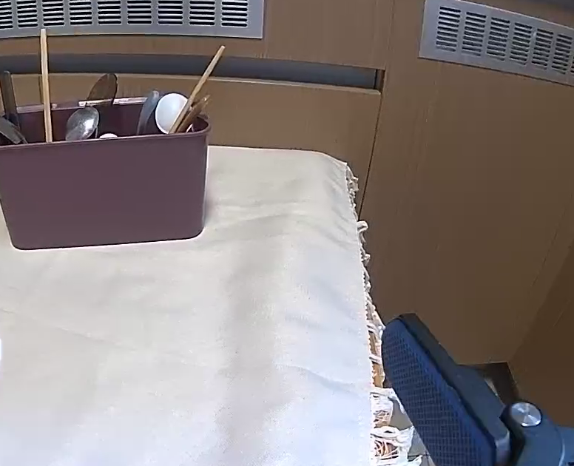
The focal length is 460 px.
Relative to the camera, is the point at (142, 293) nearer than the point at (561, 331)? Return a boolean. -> true
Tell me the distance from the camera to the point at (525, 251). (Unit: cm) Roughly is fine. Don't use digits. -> sixty-nine centimetres
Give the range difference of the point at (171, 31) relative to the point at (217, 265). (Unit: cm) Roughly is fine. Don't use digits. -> eleven centimetres
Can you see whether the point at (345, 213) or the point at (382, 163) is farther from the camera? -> the point at (382, 163)
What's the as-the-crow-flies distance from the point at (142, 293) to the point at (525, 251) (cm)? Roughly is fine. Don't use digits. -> sixty-three centimetres
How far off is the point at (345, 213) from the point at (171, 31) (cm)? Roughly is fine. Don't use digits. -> twenty-nine centimetres
